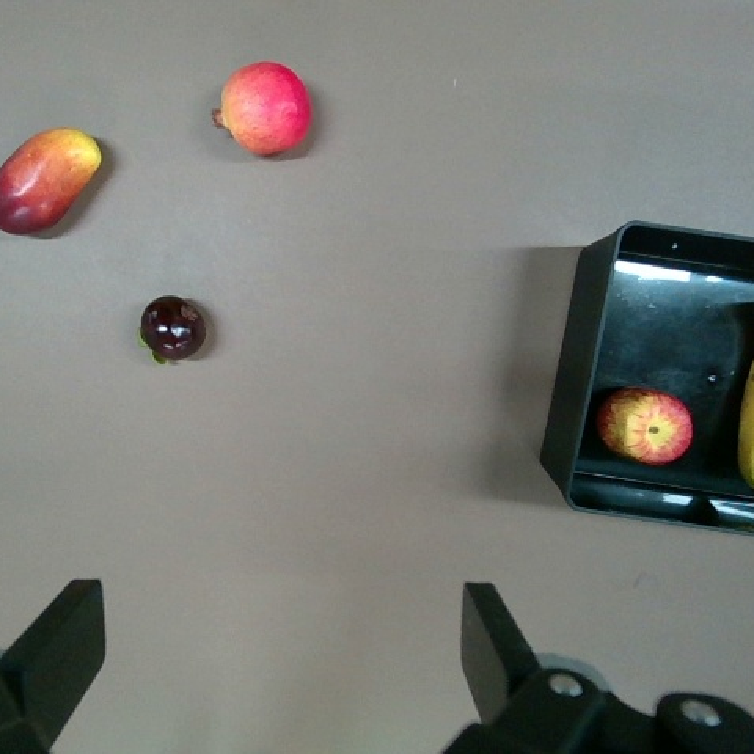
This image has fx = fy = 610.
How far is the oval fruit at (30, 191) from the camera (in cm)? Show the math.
Real size: about 11.3 cm
Edges: (3, 229), (76, 131)
Size in pixels = sqrt((76 - 3)^2 + (229 - 131)^2) = 122 px
Depth = focal length * real size / size in pixels = 610 * 11.3 / 122 = 56.5 cm
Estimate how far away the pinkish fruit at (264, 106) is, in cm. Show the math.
Real size: about 7.9 cm
Edges: (229, 78), (304, 138)
Size in pixels = sqrt((304 - 229)^2 + (138 - 78)^2) = 96 px
Depth = focal length * real size / size in pixels = 610 * 7.9 / 96 = 50.2 cm
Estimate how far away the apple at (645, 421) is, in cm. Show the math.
Real size: about 6.6 cm
Edges: (633, 459), (657, 389)
Size in pixels = sqrt((657 - 633)^2 + (459 - 389)^2) = 74 px
Depth = focal length * real size / size in pixels = 610 * 6.6 / 74 = 54.4 cm
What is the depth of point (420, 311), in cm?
59.7
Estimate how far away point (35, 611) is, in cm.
65.6
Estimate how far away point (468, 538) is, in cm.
62.5
